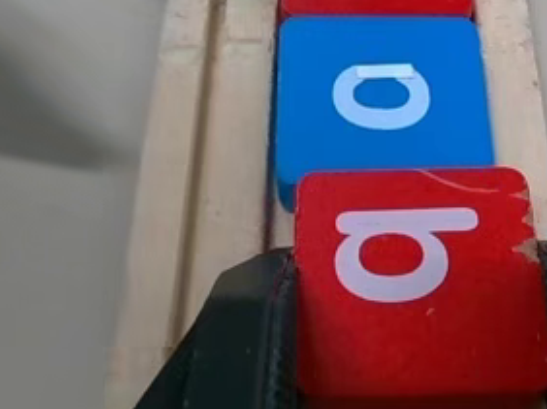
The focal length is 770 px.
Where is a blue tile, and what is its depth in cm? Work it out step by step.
Position in the image: (379, 94)
Opposite edges: (275, 115), (485, 89)
Size in the image = √((485 − 275)² + (115 − 89)²) = 212 px
Real size ≈ 3.3 cm
Depth = focal length × real size ÷ size in the image = 770 × 3.3 ÷ 212 = 12.0 cm
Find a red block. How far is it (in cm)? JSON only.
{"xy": [421, 287], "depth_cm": 9.2}
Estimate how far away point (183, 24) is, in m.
0.130
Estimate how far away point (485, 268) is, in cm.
9.3
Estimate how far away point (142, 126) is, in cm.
12.4
